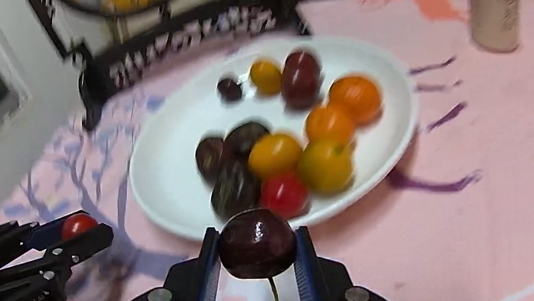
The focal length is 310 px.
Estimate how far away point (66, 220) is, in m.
0.204
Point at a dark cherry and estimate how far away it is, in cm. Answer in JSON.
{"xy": [257, 243], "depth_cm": 11.3}
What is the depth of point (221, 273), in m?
0.201
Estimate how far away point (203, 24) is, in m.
0.456
